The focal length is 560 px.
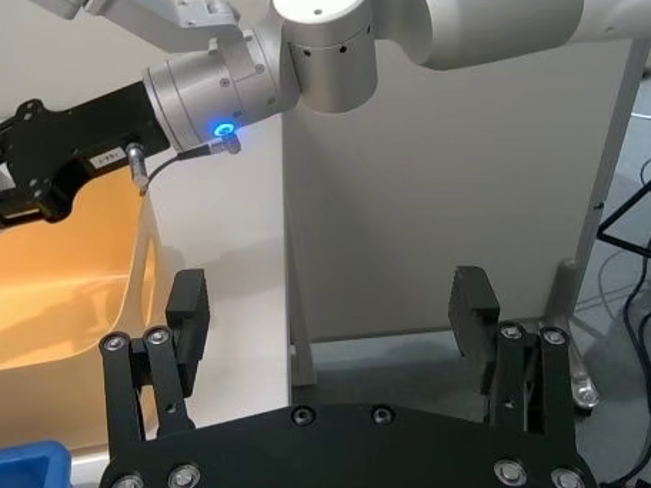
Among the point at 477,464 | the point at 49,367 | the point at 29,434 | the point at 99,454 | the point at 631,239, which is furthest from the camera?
the point at 631,239

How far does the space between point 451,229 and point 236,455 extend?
109.2 centimetres

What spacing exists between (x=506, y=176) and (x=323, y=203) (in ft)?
1.166

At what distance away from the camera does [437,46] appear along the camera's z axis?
13.90 inches

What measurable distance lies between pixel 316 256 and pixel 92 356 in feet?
2.783

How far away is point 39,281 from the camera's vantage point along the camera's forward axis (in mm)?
526

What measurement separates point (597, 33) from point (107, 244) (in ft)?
1.426

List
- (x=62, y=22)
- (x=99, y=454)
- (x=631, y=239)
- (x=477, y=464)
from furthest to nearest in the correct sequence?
(x=631, y=239)
(x=62, y=22)
(x=99, y=454)
(x=477, y=464)

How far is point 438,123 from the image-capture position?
0.974 m

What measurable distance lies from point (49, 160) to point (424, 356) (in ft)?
4.240

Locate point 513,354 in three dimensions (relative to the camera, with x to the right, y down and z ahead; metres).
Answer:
(0.048, 0.028, 0.147)

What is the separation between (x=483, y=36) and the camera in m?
0.354

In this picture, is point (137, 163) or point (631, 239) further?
point (631, 239)

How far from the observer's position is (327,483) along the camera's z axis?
10.4 cm

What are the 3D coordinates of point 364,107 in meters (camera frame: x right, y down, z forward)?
(0.065, -0.228, 0.932)

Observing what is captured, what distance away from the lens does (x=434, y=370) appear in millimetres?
1465

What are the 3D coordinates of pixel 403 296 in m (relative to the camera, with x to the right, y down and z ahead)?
(0.177, 0.118, 1.292)

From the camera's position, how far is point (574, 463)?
0.107 m

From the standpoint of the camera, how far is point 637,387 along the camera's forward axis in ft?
4.537

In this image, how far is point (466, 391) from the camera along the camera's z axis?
55.69 inches

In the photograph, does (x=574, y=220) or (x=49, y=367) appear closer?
(x=49, y=367)

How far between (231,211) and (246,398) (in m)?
0.252

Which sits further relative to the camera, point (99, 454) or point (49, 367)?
point (99, 454)
